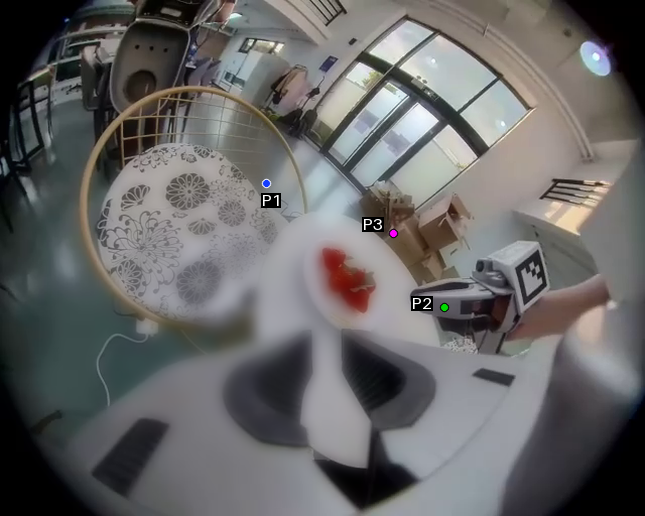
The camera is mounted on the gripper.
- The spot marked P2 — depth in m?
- Approximately 0.16 meters.
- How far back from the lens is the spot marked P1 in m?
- Roughly 1.68 meters.
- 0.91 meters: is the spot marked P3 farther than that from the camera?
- yes
